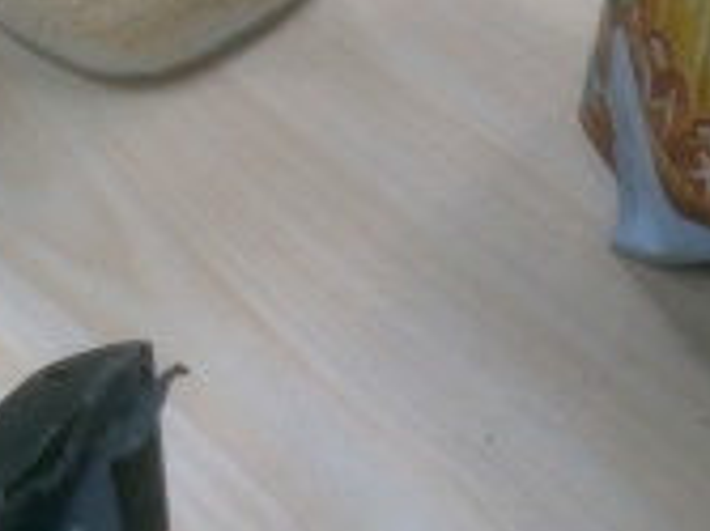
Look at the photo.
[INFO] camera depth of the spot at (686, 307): 16.2 cm
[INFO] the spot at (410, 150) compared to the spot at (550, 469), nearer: the spot at (550, 469)
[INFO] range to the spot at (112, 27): 19.4 cm
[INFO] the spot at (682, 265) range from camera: 16.6 cm
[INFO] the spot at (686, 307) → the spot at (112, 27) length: 12.6 cm
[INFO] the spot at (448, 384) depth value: 15.4 cm
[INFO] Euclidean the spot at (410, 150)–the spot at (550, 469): 7.5 cm
